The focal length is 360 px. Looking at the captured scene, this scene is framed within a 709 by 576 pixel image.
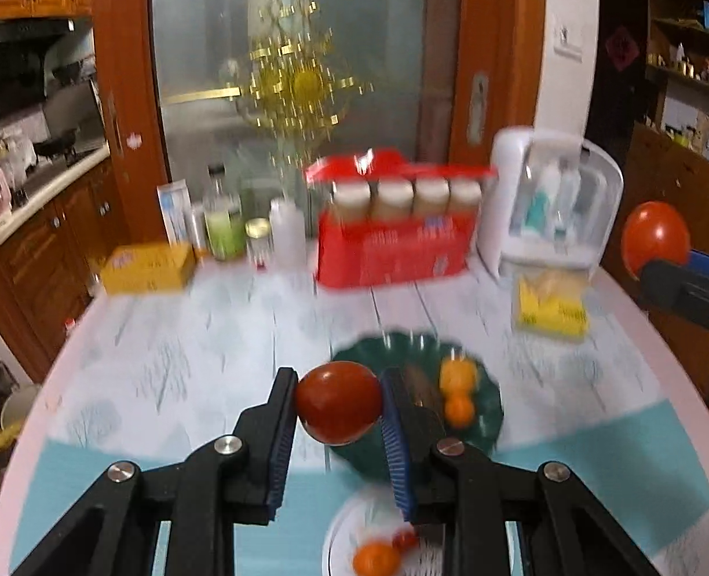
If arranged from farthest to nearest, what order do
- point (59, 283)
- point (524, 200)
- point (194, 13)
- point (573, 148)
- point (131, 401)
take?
point (59, 283) > point (524, 200) > point (573, 148) > point (194, 13) > point (131, 401)

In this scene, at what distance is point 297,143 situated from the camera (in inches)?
26.09

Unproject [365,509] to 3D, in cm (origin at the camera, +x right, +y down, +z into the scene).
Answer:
(1.5, 23.5, 32.7)

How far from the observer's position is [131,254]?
612 mm

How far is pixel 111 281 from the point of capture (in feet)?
1.86

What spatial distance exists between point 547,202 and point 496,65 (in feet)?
0.97

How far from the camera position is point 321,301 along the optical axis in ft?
1.97

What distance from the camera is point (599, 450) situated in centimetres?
36.7

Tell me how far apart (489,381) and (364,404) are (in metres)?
0.39

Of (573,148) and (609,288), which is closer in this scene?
(573,148)

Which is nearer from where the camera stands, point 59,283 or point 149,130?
point 149,130

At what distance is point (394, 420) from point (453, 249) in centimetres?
55.9

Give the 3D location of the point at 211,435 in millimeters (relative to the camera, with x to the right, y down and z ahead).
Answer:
(-172, 180, 382)

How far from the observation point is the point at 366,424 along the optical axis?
4.13 inches

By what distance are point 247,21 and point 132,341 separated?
1.989 feet

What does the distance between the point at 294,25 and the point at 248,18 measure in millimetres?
89

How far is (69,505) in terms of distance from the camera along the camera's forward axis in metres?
0.26

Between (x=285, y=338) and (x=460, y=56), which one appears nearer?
(x=285, y=338)

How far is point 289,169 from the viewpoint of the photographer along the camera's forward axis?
2.302 ft

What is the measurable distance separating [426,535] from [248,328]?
39.2cm

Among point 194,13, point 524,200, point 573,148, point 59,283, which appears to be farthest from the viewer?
point 59,283

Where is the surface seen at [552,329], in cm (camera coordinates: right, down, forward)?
(32.8, 6.7, 52.2)

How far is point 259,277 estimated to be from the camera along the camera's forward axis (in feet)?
2.12
